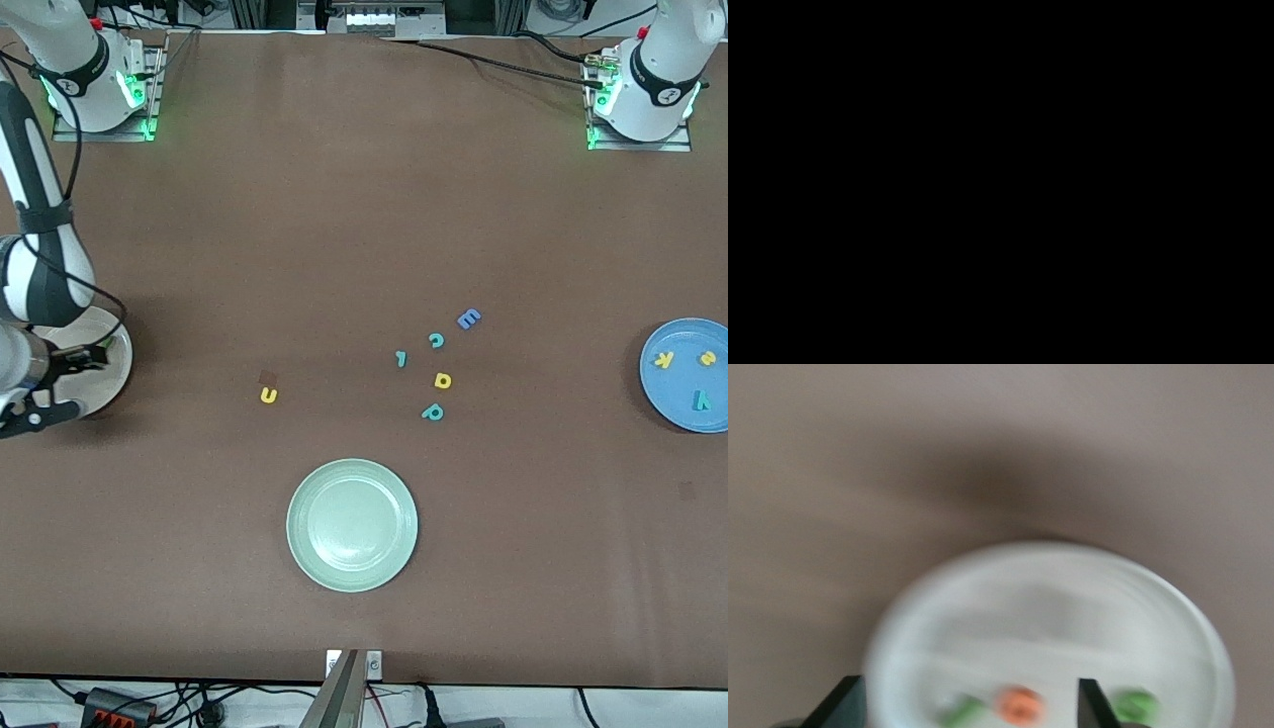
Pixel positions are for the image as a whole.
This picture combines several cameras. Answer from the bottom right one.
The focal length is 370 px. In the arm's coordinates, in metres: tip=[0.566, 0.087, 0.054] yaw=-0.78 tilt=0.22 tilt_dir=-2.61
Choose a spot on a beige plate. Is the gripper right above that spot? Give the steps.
Beige plate: at (1049, 608)
Spot straight below the gripper: (983, 625)
Gap right in the picture ≈ 0.038 m
Gap up in the picture ≈ 0.012 m
Picture right, in the arm's axes = (cos(yaw), sin(yaw)) = (cos(-0.78), sin(-0.78)) = (0.711, -0.703)
Picture up, in the arm's axes = (-sin(yaw), cos(yaw)) = (0.703, 0.711)
Move = gap right · picture right + gap up · picture up = 0.038 · (0.711, -0.703) + 0.012 · (0.703, 0.711) = (0.035, -0.018) m
Target = tip + move = (0.566, 0.087) + (0.035, -0.018) = (0.601, 0.069) m
Length of the move = √(0.035² + (-0.018)²) = 0.039 m
Lined up (within 0.02 m)? 0.039 ≥ 0.02, so no
